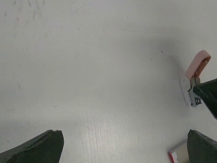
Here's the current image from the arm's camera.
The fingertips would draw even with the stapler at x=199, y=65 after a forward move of 8 inches.
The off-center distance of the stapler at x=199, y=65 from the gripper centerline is 5 inches right.
